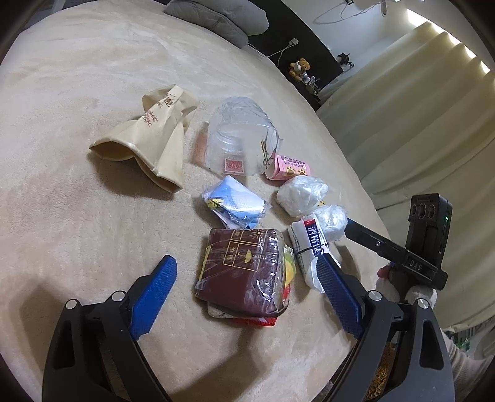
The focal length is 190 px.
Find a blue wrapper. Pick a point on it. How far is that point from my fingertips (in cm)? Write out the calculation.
Where the fingertips would meet: pixel (248, 256), depth ≈ 13.1 cm
Blue wrapper: pixel (234, 201), depth ≈ 15.1 cm
Forward = object depth − fingertip depth = 15.1 − 13.1 = 2.0 cm
Right of the fingertips ≈ -1.0 cm
Down from the fingertips ≈ -3.9 cm
Straight-line distance = √(forward² + right² + down²) = √(2.0² + (-1.0)² + (-3.9)²) = 4.5 cm
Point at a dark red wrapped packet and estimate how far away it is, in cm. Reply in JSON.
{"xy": [244, 269], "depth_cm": 10.9}
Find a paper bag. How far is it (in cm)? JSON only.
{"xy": [148, 138], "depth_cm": 9.6}
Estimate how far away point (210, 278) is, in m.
0.11
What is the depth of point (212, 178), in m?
0.18
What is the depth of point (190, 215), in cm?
14.3
